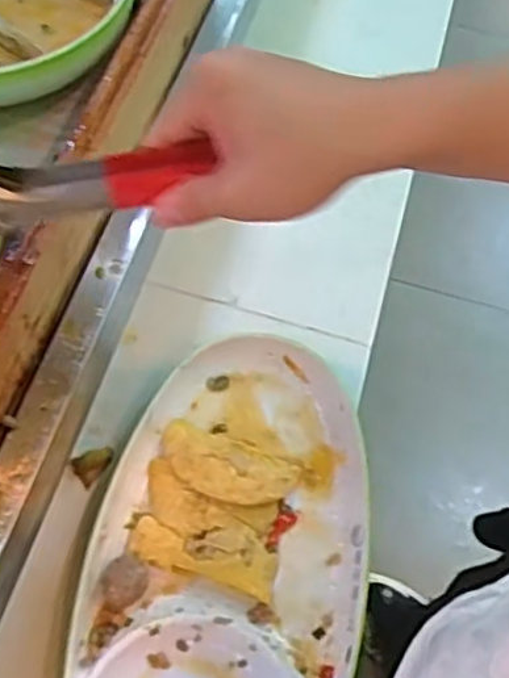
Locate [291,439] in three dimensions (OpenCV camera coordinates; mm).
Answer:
(29, 79, 649)

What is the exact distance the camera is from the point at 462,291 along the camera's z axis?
157.1 centimetres

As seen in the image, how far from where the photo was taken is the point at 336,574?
1.952 ft

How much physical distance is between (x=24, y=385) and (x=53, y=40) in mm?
292

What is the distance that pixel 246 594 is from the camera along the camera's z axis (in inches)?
23.05

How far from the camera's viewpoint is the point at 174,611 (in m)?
0.574

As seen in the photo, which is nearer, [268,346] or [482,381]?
[268,346]

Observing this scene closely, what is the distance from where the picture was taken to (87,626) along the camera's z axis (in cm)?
56.3

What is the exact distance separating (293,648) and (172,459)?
0.509 ft

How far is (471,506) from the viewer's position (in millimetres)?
1405

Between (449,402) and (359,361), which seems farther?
(449,402)

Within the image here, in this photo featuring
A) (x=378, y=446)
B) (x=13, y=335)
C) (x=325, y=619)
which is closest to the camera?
(x=13, y=335)

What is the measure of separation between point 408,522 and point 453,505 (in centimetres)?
9.5

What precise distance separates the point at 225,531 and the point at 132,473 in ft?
0.277

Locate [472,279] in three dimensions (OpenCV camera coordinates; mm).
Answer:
(426, -119, 1573)

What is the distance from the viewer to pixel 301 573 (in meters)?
0.606

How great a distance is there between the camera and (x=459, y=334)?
156.3cm

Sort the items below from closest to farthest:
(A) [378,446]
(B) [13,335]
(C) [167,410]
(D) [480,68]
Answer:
1. (D) [480,68]
2. (B) [13,335]
3. (C) [167,410]
4. (A) [378,446]

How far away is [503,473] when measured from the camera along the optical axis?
4.846ft

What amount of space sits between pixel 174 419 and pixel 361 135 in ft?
1.184

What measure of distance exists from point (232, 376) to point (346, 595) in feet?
0.618

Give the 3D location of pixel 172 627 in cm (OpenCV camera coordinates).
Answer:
(-5.7, 19.8, 56.9)

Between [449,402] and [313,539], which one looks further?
[449,402]
